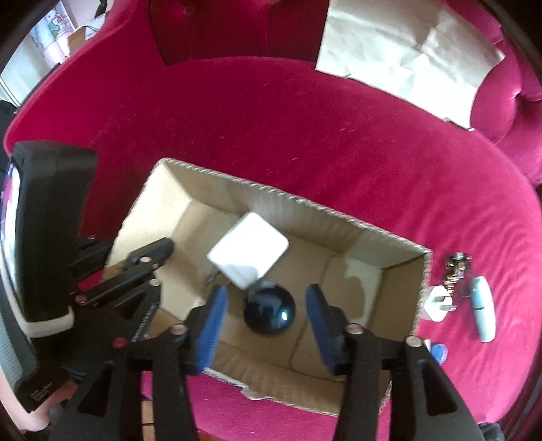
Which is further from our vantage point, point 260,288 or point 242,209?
point 242,209

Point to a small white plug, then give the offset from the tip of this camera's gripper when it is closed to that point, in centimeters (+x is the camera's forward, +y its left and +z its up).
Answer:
[437,301], offset (0.2, -14.5, -2.1)

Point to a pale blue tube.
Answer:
(482, 311)

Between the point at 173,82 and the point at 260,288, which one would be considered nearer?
the point at 260,288

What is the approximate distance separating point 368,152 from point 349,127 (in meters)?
0.04

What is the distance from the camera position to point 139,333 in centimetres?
8.8

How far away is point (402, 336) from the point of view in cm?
10.1

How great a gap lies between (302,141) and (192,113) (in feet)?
0.52

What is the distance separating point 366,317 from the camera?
155 mm

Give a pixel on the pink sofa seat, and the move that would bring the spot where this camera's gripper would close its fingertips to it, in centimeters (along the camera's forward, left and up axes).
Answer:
(271, 135), offset (8.8, -0.3, 14.8)

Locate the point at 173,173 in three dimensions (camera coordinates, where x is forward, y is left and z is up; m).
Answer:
(0.154, 0.077, 0.050)

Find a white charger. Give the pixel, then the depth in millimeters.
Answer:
(249, 254), 154 millimeters

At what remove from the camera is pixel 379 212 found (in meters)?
0.18

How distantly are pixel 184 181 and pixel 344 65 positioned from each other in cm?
30.8

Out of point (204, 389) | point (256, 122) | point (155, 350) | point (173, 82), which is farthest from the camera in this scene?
point (173, 82)

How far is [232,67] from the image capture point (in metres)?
0.28

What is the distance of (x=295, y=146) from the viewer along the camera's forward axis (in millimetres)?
211

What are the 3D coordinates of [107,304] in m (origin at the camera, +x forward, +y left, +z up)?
(0.087, 0.089, -0.038)

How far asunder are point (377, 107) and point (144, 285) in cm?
32.7

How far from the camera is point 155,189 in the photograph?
14.4 cm

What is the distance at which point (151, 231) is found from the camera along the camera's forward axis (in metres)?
0.16
